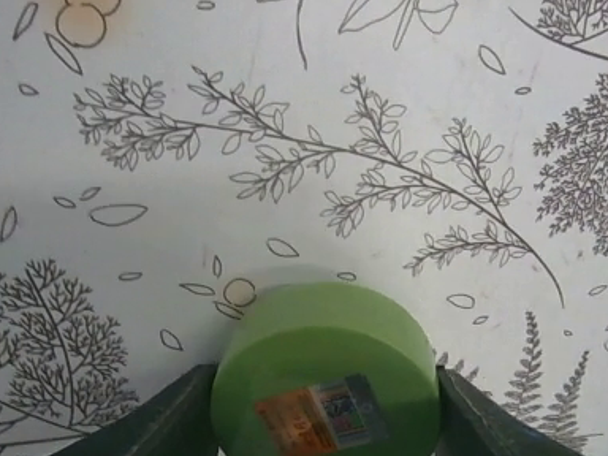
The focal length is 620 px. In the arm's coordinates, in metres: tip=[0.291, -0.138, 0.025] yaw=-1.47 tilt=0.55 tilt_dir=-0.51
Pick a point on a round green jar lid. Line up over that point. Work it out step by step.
Round green jar lid: pixel (323, 402)
Where the gripper would land: (325, 381)
Error right in the picture ≈ -0.005 m
Error up in the picture ≈ 0.006 m (measured in the arm's xy plane; from this camera angle, the point appears below the landing spot)
Picture right, in the arm's axes = (cos(yaw), sin(yaw)) = (cos(-1.47), sin(-1.47)) = (0.101, -0.995)
Picture up, in the arm's axes = (-sin(yaw), cos(yaw)) = (0.995, 0.101)
Move = error right × picture right + error up × picture up = -0.005 × (0.101, -0.995) + 0.006 × (0.995, 0.101) = (0.005, 0.006) m
New position = tip + move = (0.291, -0.138) + (0.005, 0.006) = (0.296, -0.132) m
Distance to move = √(0.005² + 0.006²) = 0.008 m
Lined up before the move (within 0.02 m)? 0.008 < 0.02, so yes
